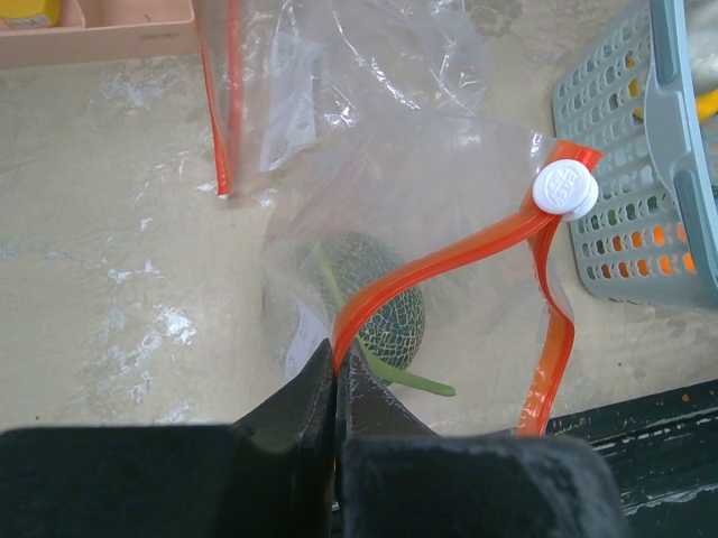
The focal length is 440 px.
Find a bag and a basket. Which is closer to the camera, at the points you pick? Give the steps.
Bag: at (300, 70), depth: about 40.3 cm
Basket: at (644, 247), depth: about 32.5 cm
Depths: 32.5 < 40.3
Closer to the camera: basket
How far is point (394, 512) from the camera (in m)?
0.030
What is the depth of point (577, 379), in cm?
41.9
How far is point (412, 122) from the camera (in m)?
0.416
